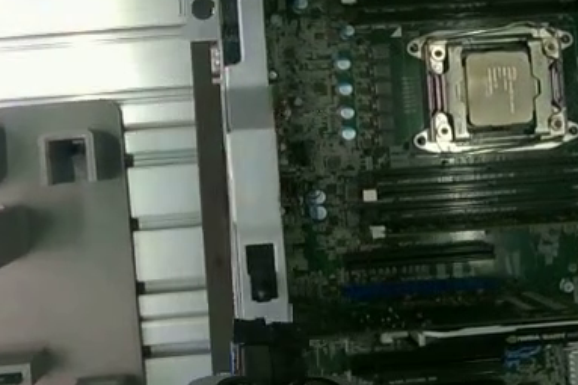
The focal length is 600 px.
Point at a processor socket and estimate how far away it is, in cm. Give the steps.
Pixel: (495, 80)
Endpoints: (427, 93), (563, 84)
Apparent span = √((563 - 427)² + (93 - 84)²) = 136 px
True span ≈ 8.3 cm
Distance from the camera = focal length × true span / apparent span = 600 × 8.3 / 136 = 36.6 cm
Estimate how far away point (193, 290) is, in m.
0.37
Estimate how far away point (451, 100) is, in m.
0.35
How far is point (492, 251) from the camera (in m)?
0.36
